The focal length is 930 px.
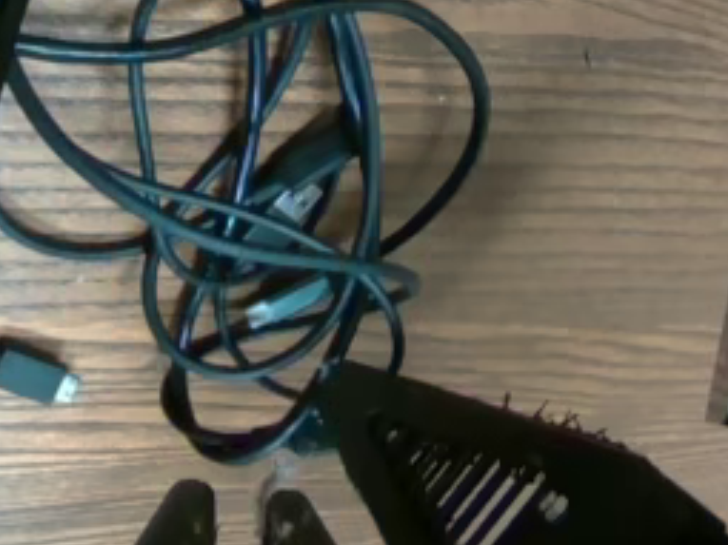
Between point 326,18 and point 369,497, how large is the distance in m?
0.125

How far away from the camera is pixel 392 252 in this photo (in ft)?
1.022

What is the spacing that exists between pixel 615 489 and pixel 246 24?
0.139m

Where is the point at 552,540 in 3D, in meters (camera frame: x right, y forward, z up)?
(0.042, 0.221, -0.060)

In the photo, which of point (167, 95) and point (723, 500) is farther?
point (723, 500)

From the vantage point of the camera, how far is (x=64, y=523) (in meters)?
0.301

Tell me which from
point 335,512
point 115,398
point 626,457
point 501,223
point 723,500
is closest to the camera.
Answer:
point 626,457

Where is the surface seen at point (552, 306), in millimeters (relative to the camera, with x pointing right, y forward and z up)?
(72, 377, -13)

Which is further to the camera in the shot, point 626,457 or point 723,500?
point 723,500

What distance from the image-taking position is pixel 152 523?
0.084 m

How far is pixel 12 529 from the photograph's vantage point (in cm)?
29.0

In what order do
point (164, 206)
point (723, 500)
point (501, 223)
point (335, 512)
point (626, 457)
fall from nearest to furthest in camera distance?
point (626, 457) → point (164, 206) → point (501, 223) → point (335, 512) → point (723, 500)

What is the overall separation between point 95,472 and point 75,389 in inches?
1.58

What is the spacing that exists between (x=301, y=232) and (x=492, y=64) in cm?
8.1

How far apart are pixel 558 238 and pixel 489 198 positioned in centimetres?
4.5

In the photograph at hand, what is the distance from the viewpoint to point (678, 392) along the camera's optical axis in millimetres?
472

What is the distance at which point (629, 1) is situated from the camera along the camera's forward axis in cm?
30.6

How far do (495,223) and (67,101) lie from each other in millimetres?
164

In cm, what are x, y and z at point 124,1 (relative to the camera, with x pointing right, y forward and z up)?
(-5.7, 21.3, 6.5)

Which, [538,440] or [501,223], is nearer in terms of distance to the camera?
[538,440]

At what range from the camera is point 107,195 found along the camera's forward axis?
0.232 metres

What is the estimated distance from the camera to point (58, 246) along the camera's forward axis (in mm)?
239

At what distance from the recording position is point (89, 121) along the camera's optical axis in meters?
0.226
